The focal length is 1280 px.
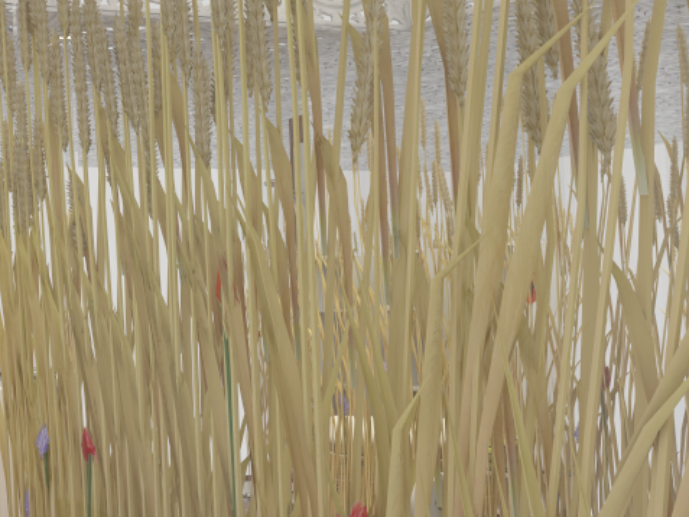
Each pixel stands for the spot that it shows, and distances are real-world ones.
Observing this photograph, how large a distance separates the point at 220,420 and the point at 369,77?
16.2 inches

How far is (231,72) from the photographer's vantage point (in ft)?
3.76

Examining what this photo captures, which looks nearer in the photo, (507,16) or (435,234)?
(507,16)

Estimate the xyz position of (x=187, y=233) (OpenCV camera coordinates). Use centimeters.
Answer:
(-15, -2, 126)

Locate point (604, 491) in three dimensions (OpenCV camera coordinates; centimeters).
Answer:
(14, 12, 68)

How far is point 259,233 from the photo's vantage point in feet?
3.60

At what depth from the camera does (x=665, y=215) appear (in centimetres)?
64

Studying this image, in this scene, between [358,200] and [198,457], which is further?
[198,457]

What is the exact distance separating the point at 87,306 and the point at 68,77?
0.30 meters

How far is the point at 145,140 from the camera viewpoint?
1.37 m

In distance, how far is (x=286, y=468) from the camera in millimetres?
1053

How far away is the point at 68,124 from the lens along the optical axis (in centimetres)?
165

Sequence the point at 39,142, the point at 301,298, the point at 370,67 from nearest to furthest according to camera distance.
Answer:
1. the point at 370,67
2. the point at 301,298
3. the point at 39,142

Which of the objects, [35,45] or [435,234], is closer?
[435,234]

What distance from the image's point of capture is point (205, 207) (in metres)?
1.21

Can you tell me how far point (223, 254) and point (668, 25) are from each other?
0.61 meters

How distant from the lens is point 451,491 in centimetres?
82

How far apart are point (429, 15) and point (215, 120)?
386 millimetres

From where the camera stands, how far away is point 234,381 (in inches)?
45.4

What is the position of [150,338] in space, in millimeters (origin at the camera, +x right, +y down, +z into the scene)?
(-208, 86, 1367)

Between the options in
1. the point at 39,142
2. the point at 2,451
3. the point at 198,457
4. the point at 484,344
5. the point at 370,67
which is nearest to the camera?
the point at 484,344

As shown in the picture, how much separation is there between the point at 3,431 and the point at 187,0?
1.05 metres

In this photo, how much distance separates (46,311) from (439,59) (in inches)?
42.6
